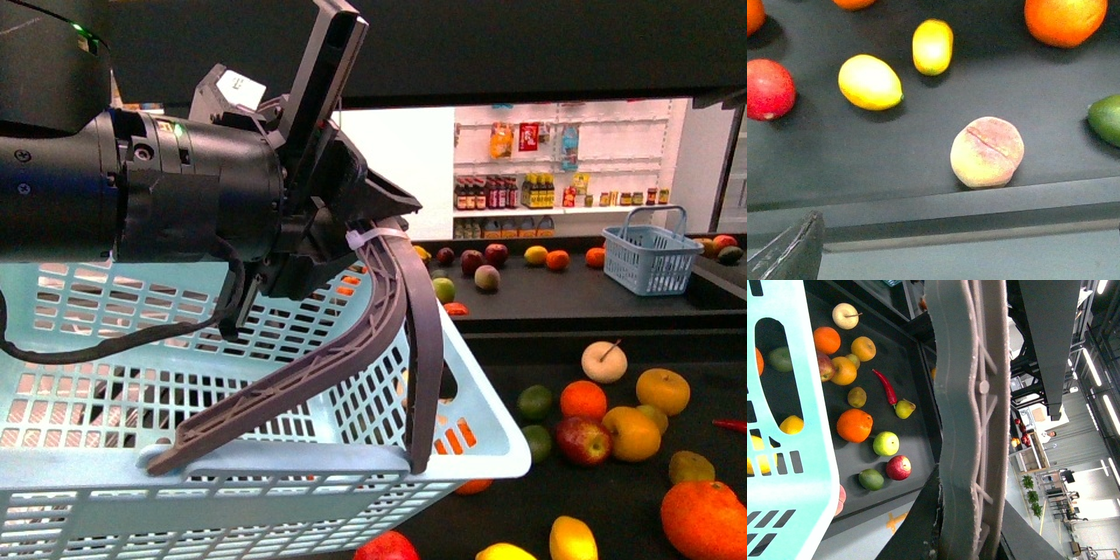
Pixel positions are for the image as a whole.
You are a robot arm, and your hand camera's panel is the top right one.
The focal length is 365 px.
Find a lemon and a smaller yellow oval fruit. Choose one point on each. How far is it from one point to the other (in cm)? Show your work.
Lemon: pixel (871, 82), depth: about 45.5 cm
Smaller yellow oval fruit: pixel (932, 46), depth: about 47.4 cm
Difference in the image plane: about 9.1 cm
Depth difference = 47.4 - 45.5 = 1.9 cm
Distance = sqrt(difference in the image plane^2 + depth difference^2) = sqrt(9.1^2 + 1.9^2) = 9.3 cm
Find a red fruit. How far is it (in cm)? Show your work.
Position in the image: (763, 89)
Opposite edges: (763, 58), (763, 120)
Apparent size = 120 - 58 = 62 px
Real size: about 8.2 cm
Depth = focal length * real size / apparent size = 365 * 8.2 / 62 = 48.3 cm
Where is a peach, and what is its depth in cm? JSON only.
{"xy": [987, 153], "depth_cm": 38.9}
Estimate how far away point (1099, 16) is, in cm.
44.0
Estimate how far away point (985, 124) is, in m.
0.407
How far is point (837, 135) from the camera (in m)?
0.492
